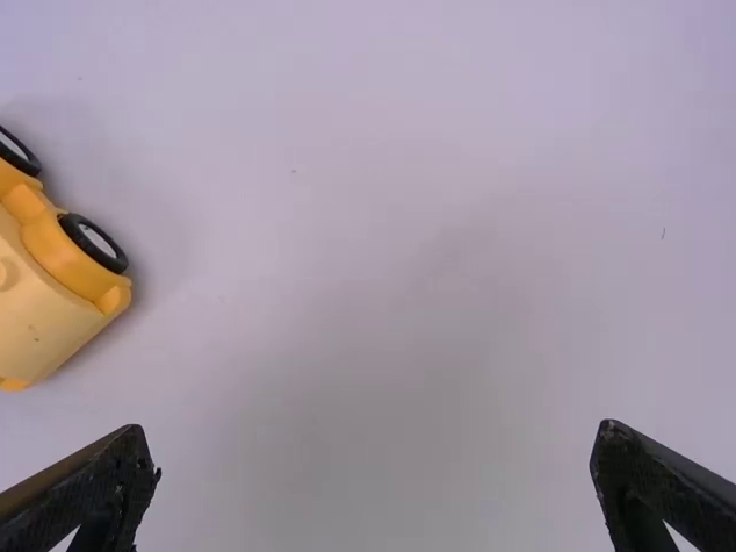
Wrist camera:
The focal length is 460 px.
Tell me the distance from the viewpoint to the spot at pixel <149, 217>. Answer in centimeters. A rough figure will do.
The camera is 18 centimeters from the spot at pixel <149, 217>.
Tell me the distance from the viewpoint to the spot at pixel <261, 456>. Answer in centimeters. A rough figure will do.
The camera is 17 centimeters from the spot at pixel <261, 456>.
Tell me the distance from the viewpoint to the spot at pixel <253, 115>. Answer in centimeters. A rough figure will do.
The camera is 18 centimeters from the spot at pixel <253, 115>.
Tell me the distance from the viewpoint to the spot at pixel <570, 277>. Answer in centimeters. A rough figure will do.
The camera is 19 centimeters from the spot at pixel <570, 277>.
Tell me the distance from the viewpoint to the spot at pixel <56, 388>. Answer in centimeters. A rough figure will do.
The camera is 17 centimeters from the spot at pixel <56, 388>.
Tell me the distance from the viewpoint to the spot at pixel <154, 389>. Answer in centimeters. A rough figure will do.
The camera is 17 centimeters from the spot at pixel <154, 389>.
